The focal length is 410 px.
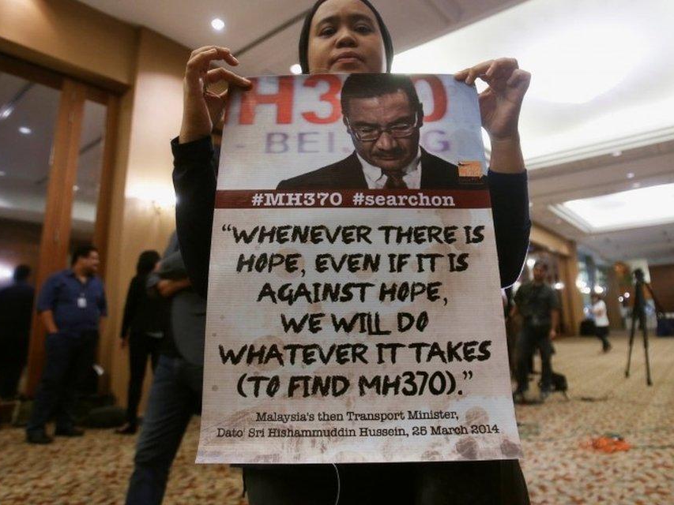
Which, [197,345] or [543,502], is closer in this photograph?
[197,345]

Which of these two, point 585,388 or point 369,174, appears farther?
point 585,388

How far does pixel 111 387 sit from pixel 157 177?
2086 millimetres

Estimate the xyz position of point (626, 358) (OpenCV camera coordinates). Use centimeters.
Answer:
(518, 190, 730)

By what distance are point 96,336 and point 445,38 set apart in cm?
456

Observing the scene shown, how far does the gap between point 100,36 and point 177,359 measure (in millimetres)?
4247

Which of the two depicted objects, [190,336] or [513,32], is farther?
[513,32]

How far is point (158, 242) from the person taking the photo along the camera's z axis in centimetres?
420

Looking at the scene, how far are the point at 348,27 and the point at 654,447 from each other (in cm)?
291

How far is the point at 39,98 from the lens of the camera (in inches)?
162

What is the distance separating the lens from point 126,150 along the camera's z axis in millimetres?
4081

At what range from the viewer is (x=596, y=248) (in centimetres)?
1665

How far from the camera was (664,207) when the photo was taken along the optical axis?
1120 cm

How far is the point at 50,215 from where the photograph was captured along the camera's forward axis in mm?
3835

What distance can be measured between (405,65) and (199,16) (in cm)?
244

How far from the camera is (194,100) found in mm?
604

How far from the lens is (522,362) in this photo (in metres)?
3.91

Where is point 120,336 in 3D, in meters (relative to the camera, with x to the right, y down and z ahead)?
(-1.78, 0.69, 3.39)

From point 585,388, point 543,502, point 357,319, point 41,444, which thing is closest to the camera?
point 357,319

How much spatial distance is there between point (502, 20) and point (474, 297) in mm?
4853

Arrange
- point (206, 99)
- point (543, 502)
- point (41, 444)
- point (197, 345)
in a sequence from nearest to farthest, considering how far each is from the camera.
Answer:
point (206, 99), point (197, 345), point (543, 502), point (41, 444)

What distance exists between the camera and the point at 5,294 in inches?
143

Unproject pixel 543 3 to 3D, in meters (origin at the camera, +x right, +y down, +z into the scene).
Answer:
(2.06, -2.49, 4.09)
